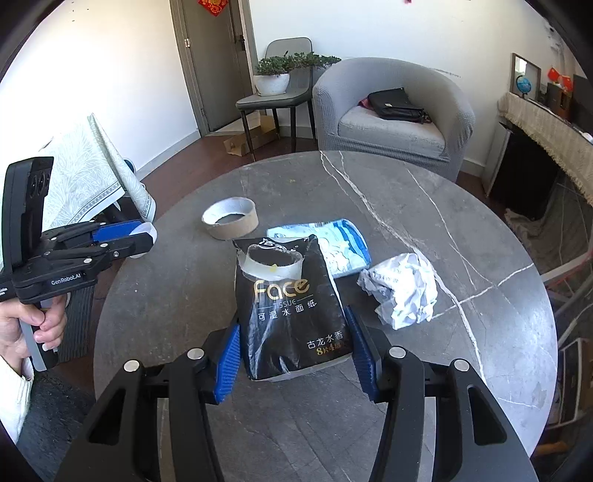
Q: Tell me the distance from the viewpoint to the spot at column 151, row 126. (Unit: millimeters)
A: 1529 millimeters
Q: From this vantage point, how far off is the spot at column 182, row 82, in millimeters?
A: 1570 millimeters
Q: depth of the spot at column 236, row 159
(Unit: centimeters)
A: 153 centimeters
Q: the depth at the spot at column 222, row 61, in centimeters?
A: 176 centimeters
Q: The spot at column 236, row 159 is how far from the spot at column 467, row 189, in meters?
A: 1.60 meters
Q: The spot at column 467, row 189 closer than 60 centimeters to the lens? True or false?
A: false
